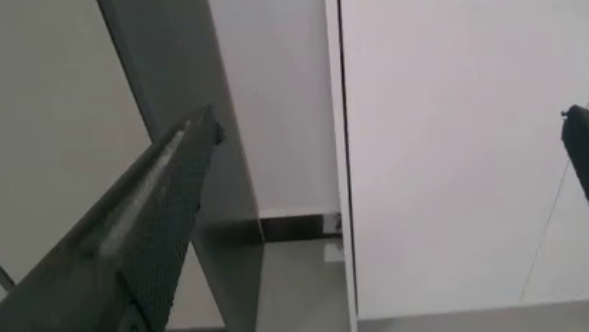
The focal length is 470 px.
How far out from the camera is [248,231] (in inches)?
34.62

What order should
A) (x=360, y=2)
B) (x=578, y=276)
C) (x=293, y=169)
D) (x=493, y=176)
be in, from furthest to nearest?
(x=293, y=169) > (x=578, y=276) > (x=493, y=176) > (x=360, y=2)

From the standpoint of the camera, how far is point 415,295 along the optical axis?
27.48 inches

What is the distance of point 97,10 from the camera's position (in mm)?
397

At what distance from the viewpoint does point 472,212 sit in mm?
556

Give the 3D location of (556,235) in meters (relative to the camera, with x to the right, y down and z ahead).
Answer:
(0.344, 0.092, 0.579)

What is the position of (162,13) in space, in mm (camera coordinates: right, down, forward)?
(-135, -158, 496)

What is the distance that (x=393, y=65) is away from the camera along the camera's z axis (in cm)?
41.6

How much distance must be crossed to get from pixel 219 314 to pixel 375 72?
45.6 centimetres

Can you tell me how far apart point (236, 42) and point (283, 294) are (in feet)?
1.667

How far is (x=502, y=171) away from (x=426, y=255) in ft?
0.577

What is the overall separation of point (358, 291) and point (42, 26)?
509mm

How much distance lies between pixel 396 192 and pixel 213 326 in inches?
14.76

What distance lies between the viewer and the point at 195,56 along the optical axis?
1.984 ft

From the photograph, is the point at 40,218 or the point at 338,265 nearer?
the point at 40,218

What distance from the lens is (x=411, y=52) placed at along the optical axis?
40.5 cm

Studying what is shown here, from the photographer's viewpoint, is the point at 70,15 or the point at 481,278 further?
the point at 481,278

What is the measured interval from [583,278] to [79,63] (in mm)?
701

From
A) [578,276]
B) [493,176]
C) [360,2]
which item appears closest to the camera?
[360,2]

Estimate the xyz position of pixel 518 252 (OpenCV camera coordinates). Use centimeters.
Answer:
(30.5, 11.9, 60.9)

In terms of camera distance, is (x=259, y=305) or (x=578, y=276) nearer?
(x=578, y=276)

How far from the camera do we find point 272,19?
67.9 centimetres

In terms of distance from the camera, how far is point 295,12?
2.192 ft
